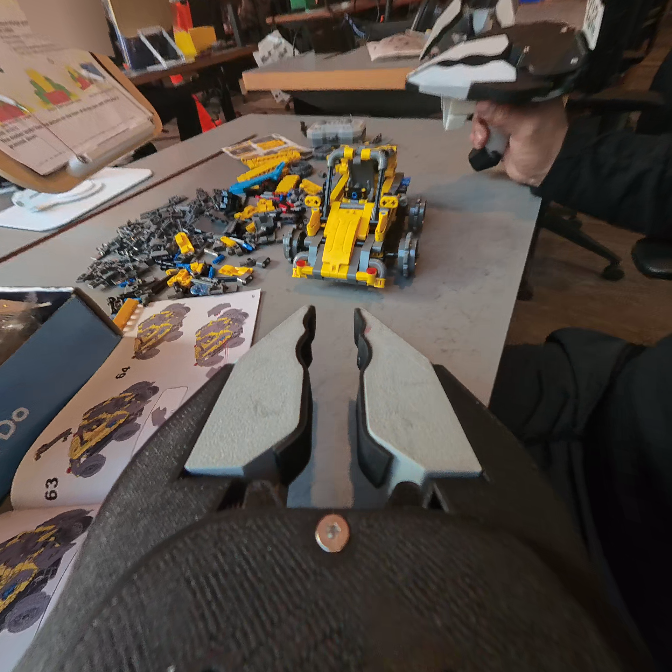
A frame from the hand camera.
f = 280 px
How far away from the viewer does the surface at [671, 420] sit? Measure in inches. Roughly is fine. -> 8
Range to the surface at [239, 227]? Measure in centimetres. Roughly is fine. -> 36
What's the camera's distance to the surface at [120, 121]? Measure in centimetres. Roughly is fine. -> 45
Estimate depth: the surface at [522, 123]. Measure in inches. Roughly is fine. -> 12
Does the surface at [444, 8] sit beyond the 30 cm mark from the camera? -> yes
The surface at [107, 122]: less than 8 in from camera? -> no
